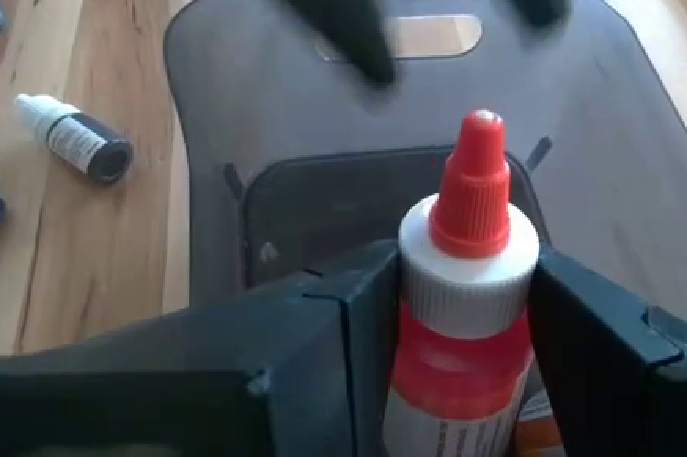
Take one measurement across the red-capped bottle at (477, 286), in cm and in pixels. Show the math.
Actual size ≈ 2.2 cm
Edges: (403, 280), (526, 290)
Size in the image = √((526 − 403)² + (290 − 280)²) = 123 px
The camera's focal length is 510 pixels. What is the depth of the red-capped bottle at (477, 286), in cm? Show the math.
Depth = focal length × actual size / size in the image = 510 × 2.2 / 123 = 9.1 cm
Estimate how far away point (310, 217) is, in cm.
19.7
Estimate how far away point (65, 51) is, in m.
0.220
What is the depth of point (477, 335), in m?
0.092
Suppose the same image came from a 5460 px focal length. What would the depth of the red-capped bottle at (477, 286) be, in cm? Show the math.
Depth = focal length × actual size / size in the image = 5460 × 2.2 / 123 = 97.7 cm
